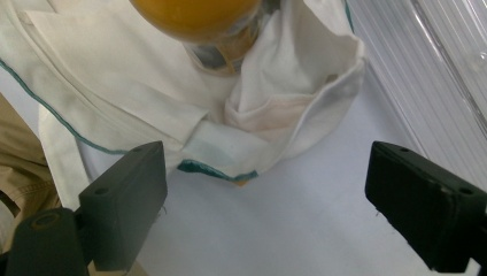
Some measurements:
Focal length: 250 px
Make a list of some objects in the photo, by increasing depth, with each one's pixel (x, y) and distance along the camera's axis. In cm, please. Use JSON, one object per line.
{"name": "white cloth bag", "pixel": [116, 82], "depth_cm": 19.2}
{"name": "clear plastic container", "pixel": [428, 58], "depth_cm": 21.5}

